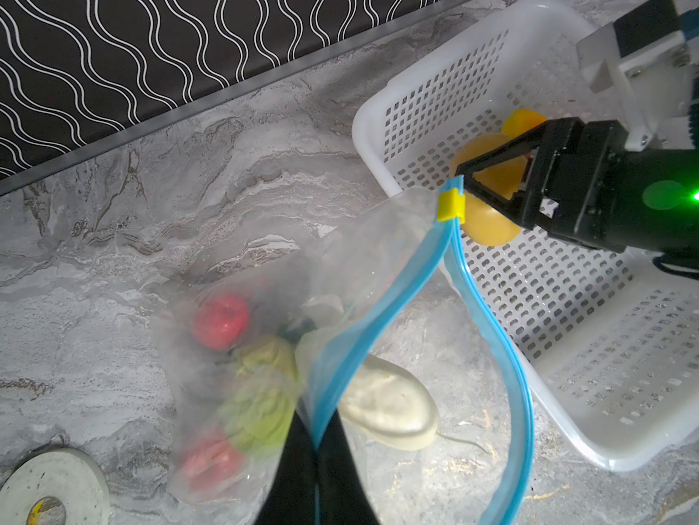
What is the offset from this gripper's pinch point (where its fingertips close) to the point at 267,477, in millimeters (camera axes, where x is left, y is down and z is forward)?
(78, 167, 219)

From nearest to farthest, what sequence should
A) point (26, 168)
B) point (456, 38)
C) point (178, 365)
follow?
point (456, 38) → point (178, 365) → point (26, 168)

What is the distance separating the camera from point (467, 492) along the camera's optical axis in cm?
33.3

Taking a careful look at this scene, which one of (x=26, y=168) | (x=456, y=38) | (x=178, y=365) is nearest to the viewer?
(x=456, y=38)

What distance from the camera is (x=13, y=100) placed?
294 millimetres

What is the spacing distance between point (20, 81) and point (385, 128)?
1.356ft

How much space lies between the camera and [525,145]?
0.22 m

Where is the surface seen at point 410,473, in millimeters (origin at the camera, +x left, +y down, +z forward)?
(-63, 207, 331)

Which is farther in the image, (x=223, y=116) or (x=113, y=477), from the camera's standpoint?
(x=223, y=116)

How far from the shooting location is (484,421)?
0.34 metres

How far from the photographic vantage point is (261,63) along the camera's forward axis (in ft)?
1.33

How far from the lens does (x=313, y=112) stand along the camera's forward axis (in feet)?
1.28

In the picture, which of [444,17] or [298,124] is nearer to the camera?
[298,124]

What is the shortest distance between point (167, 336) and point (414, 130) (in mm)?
374

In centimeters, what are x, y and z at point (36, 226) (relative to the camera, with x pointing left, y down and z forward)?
(40.8, -4.2, 33.8)

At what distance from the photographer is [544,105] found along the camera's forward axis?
0.36 m

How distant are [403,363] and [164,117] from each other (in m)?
0.45

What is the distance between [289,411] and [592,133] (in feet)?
0.97

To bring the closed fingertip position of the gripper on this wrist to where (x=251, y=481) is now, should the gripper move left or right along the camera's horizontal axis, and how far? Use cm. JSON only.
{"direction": "left", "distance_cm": 9.4}

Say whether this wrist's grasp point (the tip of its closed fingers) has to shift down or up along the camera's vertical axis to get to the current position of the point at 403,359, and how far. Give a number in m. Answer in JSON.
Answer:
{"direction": "down", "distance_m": 0.056}

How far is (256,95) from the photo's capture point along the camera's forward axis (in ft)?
1.27

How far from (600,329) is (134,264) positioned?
0.55 m

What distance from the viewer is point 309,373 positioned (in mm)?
86

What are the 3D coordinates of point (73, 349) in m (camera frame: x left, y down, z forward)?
(0.328, 0.097, 0.321)

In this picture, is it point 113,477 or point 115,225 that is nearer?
point 113,477

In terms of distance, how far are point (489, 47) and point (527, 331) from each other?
29.3cm

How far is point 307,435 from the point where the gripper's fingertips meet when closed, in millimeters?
20
